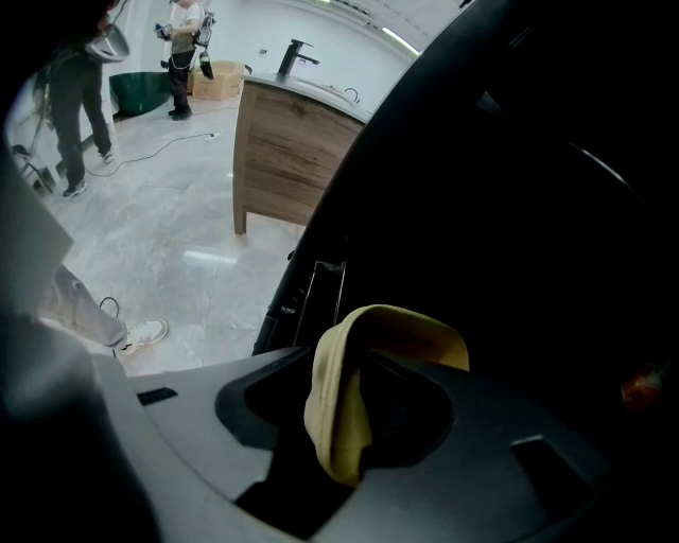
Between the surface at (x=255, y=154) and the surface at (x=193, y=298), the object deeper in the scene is the surface at (x=193, y=298).
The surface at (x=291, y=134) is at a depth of 42 cm.
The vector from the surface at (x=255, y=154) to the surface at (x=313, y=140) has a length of 21 cm.
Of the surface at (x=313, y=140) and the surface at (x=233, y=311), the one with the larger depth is the surface at (x=233, y=311).
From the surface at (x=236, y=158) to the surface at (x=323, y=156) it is 32 cm.
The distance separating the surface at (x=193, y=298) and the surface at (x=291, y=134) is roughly 80 cm.
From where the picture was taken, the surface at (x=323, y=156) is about 50 cm away.
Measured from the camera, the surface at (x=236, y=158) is 46 cm away.
